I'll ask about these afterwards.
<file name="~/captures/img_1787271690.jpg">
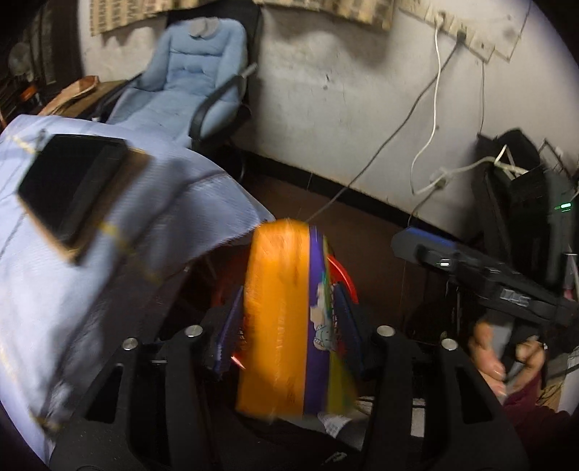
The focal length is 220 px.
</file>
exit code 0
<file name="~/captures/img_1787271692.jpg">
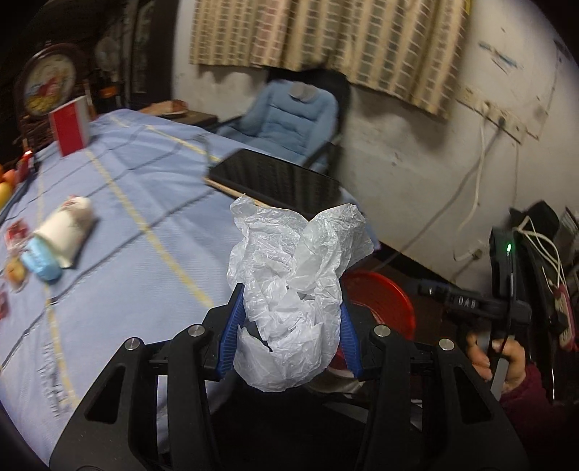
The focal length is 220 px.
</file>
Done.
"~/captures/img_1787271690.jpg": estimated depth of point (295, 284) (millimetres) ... 109
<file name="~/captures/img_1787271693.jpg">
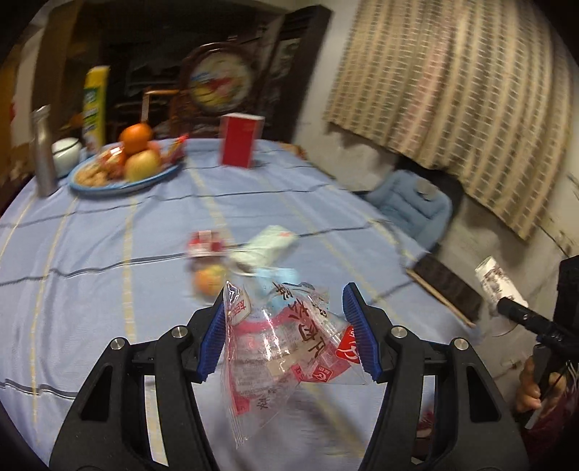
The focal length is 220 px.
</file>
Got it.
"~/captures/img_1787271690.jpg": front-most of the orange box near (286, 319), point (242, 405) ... point (242, 405)
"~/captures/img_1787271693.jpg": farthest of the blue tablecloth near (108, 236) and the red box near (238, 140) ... red box
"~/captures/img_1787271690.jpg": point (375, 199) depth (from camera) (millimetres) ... 990
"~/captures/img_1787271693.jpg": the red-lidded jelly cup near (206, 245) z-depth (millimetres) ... 236
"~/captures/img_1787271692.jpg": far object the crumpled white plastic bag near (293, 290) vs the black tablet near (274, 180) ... black tablet
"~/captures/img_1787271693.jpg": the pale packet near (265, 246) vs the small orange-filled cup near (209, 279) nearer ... small orange-filled cup
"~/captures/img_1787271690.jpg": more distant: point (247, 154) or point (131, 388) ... point (247, 154)
